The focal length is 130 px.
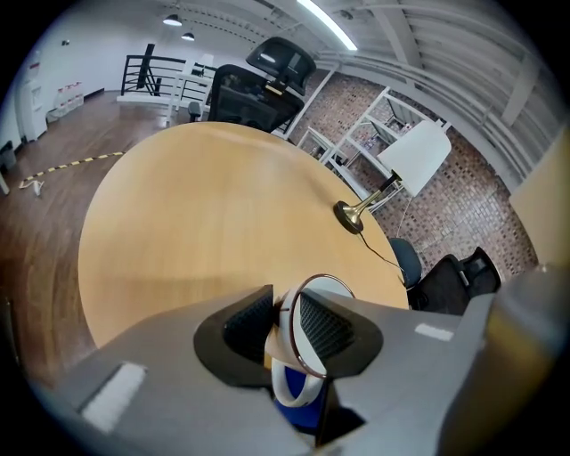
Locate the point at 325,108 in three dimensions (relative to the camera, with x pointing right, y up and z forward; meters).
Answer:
(0.907, 2.733, 2.525)

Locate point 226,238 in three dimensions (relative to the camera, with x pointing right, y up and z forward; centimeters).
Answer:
(-8.6, -2.0, 18.1)

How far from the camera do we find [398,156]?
25.3cm

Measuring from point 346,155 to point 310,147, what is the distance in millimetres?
968

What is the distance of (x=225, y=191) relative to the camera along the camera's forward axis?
0.231 metres

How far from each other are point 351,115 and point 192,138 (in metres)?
3.110

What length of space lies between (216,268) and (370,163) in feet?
8.460

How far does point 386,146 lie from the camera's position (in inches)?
67.02

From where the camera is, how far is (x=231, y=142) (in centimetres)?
35.3

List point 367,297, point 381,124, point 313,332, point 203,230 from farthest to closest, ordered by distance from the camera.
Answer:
point 381,124
point 367,297
point 203,230
point 313,332

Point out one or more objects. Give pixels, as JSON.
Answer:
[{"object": "mug", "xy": [321, 288]}]

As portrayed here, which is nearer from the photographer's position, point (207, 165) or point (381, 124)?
point (207, 165)

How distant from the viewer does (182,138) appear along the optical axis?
249 mm

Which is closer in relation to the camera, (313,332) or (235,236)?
(313,332)

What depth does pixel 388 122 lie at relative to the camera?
5.261 ft

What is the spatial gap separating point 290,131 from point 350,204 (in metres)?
3.690

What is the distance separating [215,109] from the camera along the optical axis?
513mm

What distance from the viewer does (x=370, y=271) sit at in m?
0.335
